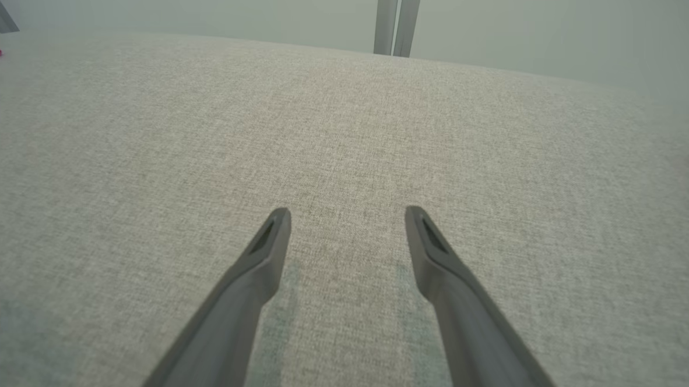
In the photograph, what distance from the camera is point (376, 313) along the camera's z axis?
113 mm

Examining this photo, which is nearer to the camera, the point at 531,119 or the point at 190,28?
the point at 531,119

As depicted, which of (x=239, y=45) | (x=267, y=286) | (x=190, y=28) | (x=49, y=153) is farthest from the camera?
(x=190, y=28)

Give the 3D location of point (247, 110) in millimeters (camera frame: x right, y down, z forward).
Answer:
(-68, -59, 200)

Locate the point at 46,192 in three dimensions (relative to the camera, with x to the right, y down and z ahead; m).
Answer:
(-0.163, 0.000, 0.147)

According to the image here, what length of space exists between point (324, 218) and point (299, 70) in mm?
166

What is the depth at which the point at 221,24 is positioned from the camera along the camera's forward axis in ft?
1.959

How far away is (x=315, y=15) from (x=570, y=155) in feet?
1.742

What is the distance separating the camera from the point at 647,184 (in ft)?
0.555

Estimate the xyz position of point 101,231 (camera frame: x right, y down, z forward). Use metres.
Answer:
(-0.117, 0.018, 0.132)

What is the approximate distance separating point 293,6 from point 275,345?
24.25 inches

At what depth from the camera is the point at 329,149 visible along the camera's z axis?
174mm

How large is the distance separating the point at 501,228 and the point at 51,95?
0.335 m

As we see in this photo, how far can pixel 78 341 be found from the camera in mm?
103

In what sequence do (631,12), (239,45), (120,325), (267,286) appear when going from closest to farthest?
(267,286) < (120,325) < (239,45) < (631,12)

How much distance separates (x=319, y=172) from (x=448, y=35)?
51.1cm

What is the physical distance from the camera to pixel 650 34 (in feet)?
1.473

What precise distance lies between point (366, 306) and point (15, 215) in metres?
0.185

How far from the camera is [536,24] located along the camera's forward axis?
48.5cm

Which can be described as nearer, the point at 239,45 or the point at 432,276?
the point at 432,276

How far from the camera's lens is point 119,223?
13.5cm

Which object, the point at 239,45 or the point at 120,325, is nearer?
the point at 120,325

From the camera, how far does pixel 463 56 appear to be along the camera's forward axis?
0.553 m
